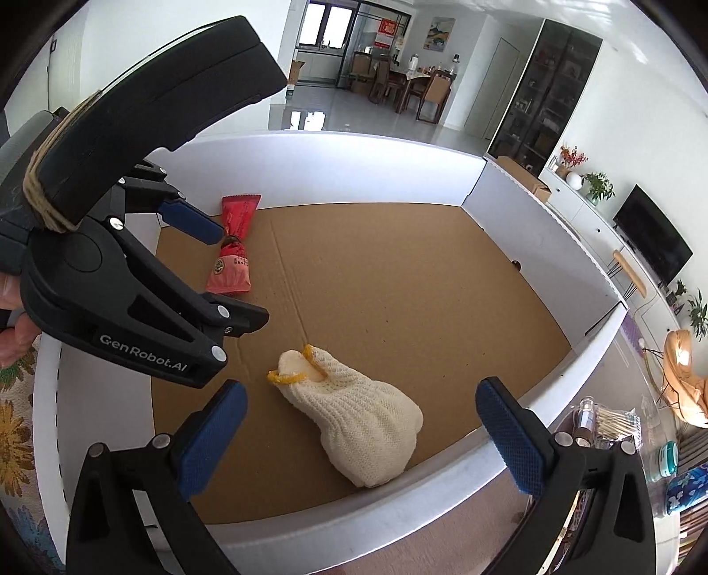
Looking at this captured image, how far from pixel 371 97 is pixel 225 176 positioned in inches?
181.99

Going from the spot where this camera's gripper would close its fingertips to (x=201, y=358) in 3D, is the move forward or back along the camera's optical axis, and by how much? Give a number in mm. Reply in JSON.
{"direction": "back", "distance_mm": 55}

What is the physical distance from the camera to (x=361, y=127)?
233.2 centimetres

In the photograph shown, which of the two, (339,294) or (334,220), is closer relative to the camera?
(339,294)

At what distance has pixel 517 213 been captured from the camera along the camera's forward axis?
1.077 ft

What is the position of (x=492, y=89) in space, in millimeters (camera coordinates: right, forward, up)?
(2138, 2930, 3428)

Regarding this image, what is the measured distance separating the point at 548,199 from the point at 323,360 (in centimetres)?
306.3

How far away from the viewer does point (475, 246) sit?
335 millimetres

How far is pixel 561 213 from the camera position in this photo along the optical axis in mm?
2139

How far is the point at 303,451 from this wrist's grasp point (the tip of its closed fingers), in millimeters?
67

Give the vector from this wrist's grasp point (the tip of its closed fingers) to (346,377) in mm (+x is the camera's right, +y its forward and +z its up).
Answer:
(-8, 22, -6)

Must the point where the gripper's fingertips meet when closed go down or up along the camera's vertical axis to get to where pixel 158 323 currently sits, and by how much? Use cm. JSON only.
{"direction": "up", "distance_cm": 3.0}

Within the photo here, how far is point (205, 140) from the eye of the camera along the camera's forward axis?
0.191 metres

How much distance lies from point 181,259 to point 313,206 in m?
0.161

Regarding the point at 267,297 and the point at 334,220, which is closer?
the point at 267,297

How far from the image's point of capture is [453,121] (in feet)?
11.536

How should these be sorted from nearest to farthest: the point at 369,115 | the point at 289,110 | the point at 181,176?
the point at 181,176 < the point at 289,110 < the point at 369,115

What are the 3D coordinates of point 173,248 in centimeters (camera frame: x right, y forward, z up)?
(-18.0, 21.6, 5.3)

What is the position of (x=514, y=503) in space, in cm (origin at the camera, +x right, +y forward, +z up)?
(12.5, 14.6, -16.0)

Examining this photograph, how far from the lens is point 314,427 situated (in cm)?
15.8

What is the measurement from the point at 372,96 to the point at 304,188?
458.1 cm

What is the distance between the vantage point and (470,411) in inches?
7.43

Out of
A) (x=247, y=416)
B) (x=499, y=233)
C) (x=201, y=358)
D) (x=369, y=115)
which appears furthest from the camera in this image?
(x=369, y=115)

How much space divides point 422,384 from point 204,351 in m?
0.161

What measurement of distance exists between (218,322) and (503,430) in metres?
0.114

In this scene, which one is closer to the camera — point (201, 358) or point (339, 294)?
point (201, 358)

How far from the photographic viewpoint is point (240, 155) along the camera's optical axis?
0.219 m
